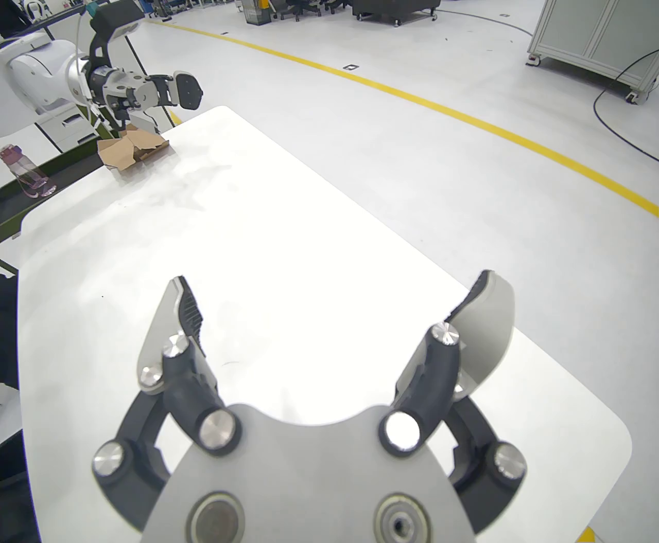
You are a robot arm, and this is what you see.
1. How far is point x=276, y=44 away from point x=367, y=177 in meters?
1.86
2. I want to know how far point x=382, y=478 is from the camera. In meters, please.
0.05
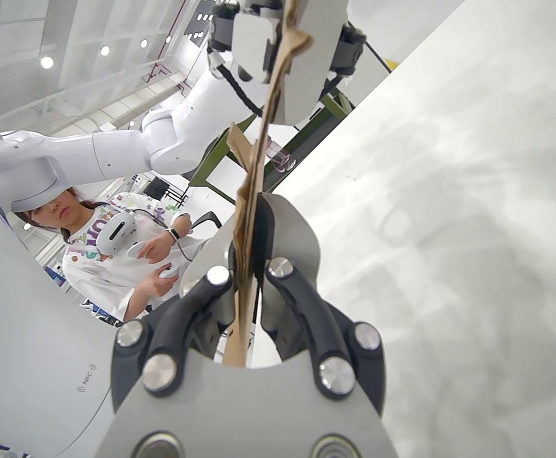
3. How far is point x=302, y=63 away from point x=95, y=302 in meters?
0.99
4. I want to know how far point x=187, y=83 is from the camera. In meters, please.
5.31
